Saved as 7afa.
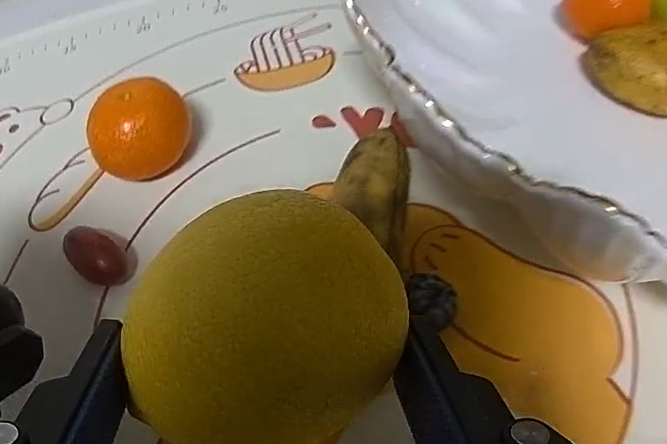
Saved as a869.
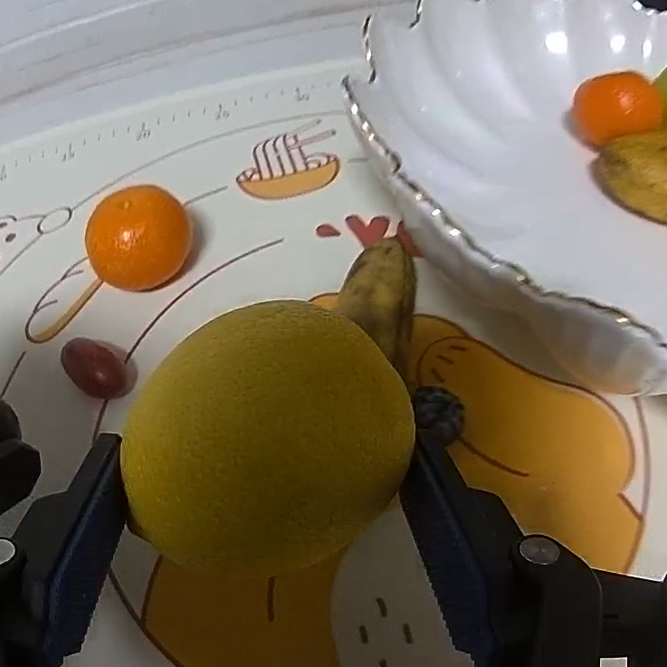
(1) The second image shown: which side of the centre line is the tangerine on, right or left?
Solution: Left
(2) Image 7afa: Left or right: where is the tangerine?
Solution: Left
